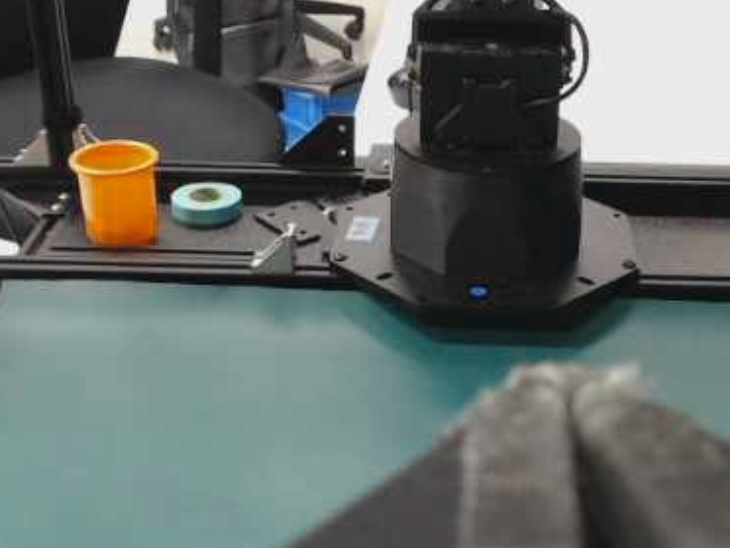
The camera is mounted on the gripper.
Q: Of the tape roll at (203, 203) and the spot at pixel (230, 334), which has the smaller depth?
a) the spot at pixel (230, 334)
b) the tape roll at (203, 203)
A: a
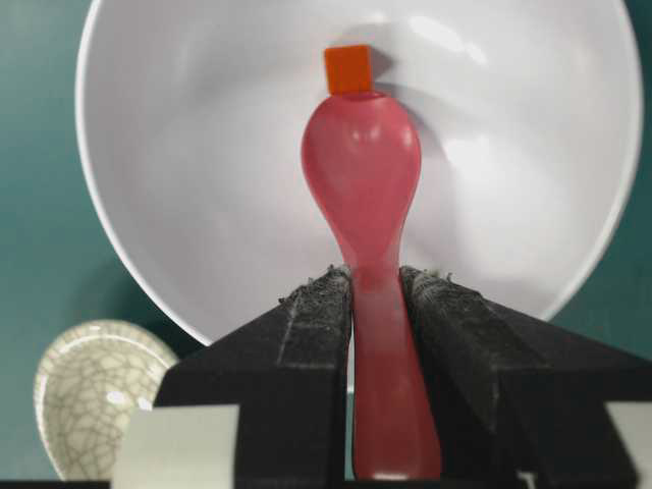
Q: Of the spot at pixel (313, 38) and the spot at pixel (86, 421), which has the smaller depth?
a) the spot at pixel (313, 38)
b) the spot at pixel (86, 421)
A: a
